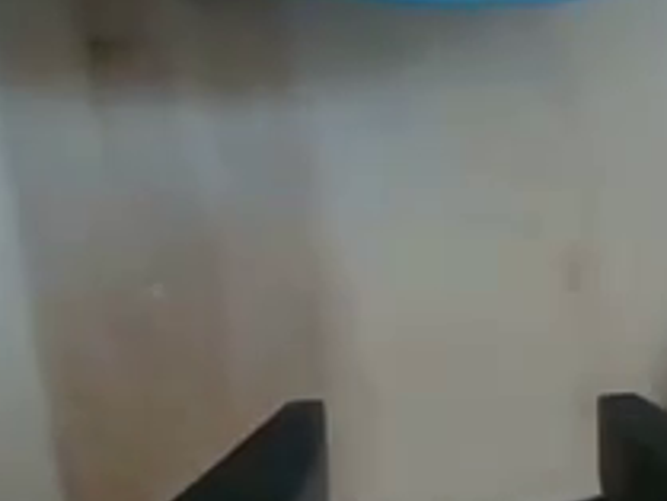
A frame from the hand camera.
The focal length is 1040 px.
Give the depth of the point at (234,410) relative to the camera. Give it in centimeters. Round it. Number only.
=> 13
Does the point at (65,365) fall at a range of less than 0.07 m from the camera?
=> No.
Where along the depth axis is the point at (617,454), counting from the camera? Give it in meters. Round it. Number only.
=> 0.09
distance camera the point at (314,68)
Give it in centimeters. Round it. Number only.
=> 14
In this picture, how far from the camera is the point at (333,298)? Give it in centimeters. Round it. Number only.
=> 14
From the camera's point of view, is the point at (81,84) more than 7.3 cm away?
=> Yes.
